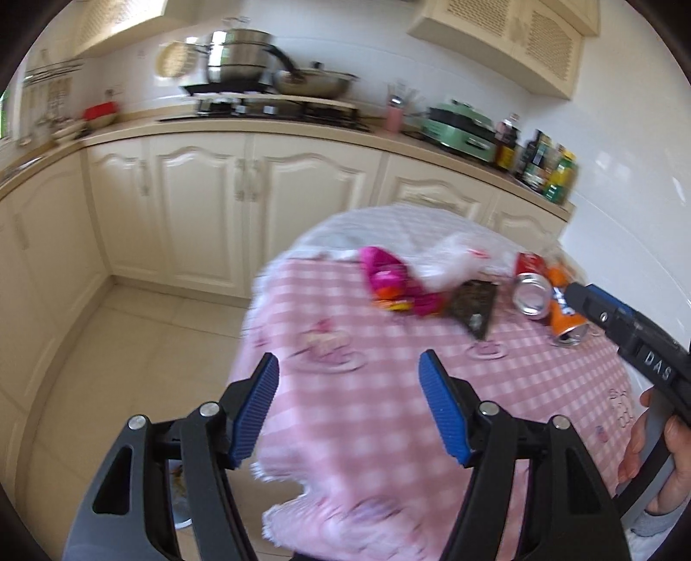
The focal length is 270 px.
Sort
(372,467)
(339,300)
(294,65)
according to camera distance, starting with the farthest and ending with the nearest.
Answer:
(294,65) > (339,300) > (372,467)

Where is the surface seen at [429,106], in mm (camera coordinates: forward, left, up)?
(1024, -393, 885)

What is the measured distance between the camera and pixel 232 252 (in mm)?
918

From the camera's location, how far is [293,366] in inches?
7.16

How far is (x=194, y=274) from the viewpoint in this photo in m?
0.979

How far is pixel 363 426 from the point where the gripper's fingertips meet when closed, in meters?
0.061

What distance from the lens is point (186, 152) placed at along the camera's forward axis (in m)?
0.658

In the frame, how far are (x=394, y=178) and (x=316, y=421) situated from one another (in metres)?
0.747

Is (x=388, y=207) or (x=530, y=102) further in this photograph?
(x=530, y=102)

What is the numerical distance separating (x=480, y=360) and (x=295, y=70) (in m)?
0.896

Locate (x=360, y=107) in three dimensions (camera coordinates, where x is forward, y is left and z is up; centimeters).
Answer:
(104.0, -6.1, 85.6)

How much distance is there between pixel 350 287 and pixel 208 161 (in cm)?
73.3

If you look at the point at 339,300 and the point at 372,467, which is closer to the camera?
the point at 372,467

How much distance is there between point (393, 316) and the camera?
24.3cm

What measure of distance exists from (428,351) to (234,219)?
0.874 m

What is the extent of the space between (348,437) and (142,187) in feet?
3.464

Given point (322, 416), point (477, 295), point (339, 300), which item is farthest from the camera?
point (477, 295)

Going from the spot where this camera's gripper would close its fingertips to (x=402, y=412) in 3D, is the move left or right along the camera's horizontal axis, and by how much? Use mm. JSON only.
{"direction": "right", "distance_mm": 38}

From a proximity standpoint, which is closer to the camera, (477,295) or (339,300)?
(339,300)

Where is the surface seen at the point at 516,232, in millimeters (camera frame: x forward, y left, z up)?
(858, -646, 217)

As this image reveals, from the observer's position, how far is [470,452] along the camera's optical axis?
6.1 centimetres

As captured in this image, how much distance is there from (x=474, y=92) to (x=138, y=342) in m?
1.944

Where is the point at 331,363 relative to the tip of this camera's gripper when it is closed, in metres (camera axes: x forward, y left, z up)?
(0.060, 0.012, -0.020)

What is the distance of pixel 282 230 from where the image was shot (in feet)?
2.844

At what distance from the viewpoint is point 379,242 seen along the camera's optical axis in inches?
13.48

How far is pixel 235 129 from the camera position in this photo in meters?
0.626

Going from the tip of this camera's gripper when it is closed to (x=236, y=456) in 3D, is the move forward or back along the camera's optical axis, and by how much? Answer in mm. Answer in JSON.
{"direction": "back", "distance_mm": 69}
